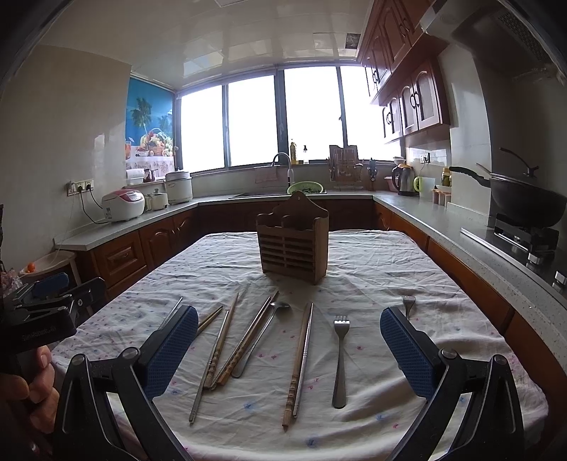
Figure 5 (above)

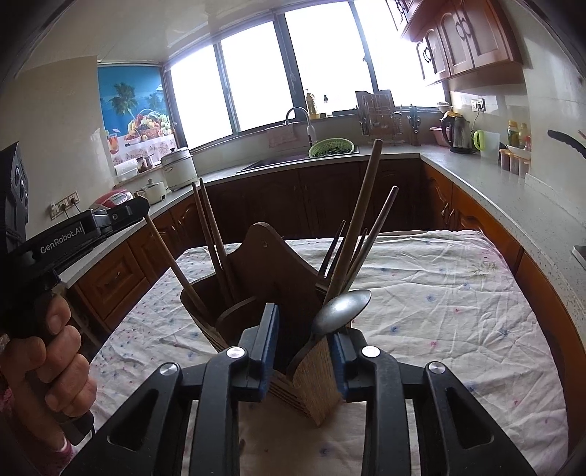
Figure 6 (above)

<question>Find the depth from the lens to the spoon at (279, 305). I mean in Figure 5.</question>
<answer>0.375 m</answer>
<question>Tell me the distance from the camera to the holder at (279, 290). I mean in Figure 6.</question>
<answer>0.186 m</answer>
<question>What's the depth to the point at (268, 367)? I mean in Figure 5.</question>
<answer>0.247 m</answer>
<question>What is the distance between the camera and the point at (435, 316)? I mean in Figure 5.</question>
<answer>0.293 m</answer>
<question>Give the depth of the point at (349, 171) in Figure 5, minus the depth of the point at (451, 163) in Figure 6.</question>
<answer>1.077 m</answer>
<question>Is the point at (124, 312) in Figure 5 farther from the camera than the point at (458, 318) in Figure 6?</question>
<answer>yes</answer>
